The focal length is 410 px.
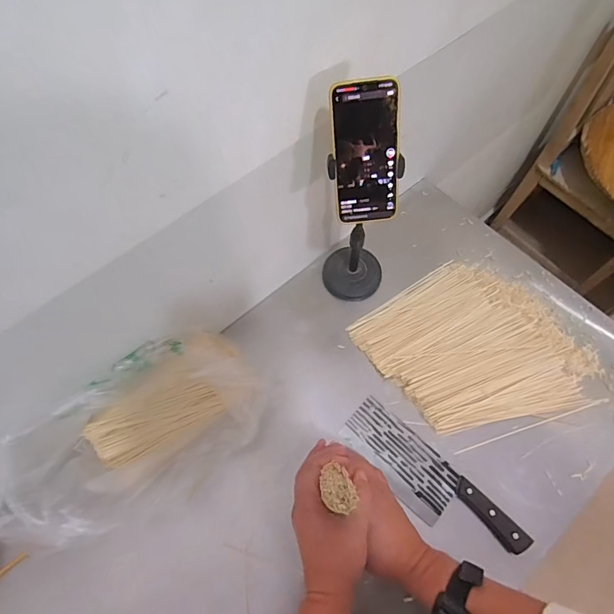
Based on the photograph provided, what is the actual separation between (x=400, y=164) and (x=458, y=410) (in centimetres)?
41.5

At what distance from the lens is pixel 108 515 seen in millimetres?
518

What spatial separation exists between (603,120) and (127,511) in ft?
5.134

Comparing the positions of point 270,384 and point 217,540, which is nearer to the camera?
point 217,540

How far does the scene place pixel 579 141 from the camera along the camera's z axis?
1.243m

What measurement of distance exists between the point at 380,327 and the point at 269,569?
0.418 m

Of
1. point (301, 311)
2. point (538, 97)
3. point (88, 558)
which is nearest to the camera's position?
point (88, 558)

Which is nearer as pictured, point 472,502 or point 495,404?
point 472,502

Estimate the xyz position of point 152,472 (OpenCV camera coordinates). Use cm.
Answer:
(-21.1, 22.8, 56.9)

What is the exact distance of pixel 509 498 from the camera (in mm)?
627

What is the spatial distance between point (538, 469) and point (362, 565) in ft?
1.253

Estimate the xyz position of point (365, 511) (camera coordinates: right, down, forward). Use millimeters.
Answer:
(64, 222, 451)

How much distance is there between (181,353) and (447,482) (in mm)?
447

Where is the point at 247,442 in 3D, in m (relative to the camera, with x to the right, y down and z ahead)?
(-0.090, 0.205, 0.626)

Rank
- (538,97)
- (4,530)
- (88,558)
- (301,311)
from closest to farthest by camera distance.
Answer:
(4,530), (88,558), (301,311), (538,97)

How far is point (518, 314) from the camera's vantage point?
0.756m

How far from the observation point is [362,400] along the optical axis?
70.2 centimetres

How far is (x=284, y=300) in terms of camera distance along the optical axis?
78.2 centimetres

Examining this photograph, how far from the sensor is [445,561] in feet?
1.467

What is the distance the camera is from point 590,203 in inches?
50.32

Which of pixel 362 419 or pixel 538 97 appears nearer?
pixel 362 419

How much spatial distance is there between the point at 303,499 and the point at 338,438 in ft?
0.761

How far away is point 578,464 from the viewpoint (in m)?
0.654
